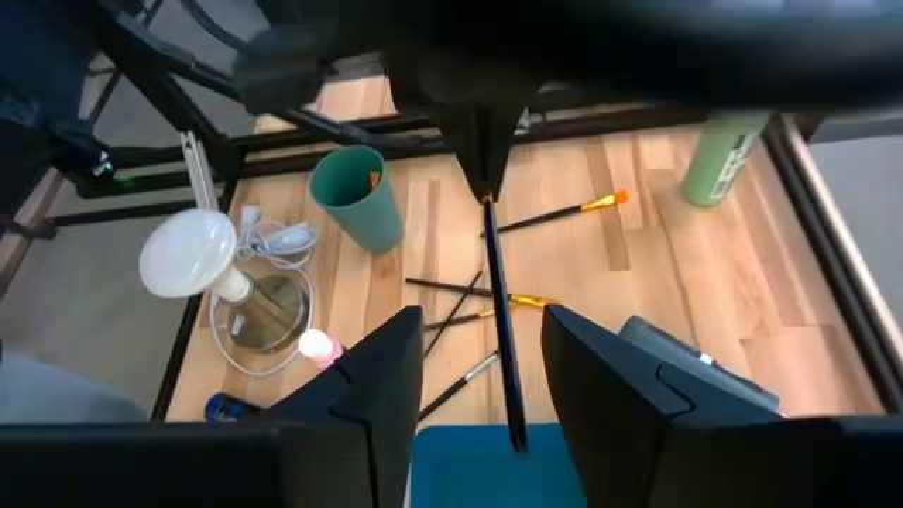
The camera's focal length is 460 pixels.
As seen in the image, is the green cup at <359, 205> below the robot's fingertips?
No.
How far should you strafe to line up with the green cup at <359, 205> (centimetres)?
Lining my fingers up with the green cup at <359, 205> takes a sideways move of 10.8 cm to the left.
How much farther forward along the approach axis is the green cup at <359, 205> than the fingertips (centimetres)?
The approach-axis offset between the TCP and the green cup at <359, 205> is 38.2 cm.
